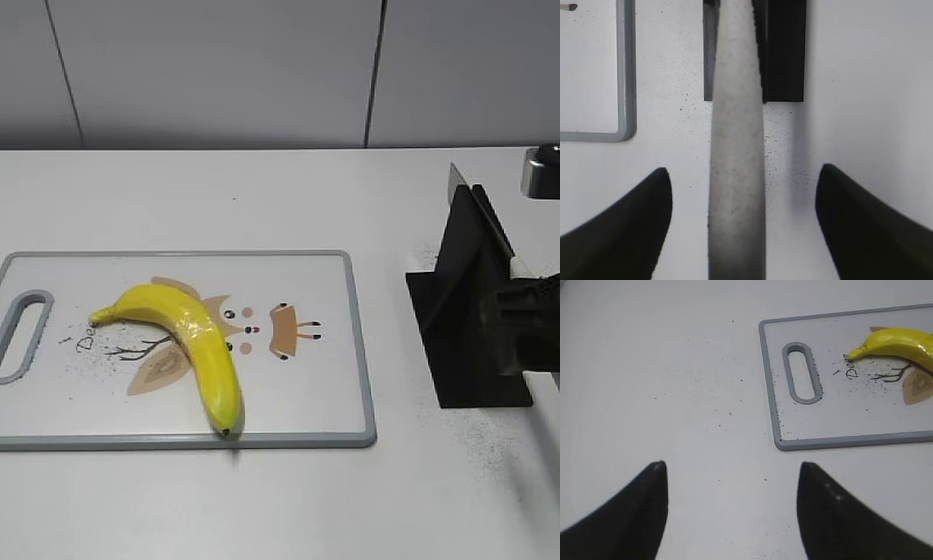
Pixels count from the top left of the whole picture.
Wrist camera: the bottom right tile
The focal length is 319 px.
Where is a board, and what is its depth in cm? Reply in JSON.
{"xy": [821, 430], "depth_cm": 37.1}
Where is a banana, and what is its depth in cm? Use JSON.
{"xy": [897, 342], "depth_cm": 41.0}
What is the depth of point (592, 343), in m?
0.511
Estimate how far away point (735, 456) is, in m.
0.365
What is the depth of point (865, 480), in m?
0.335
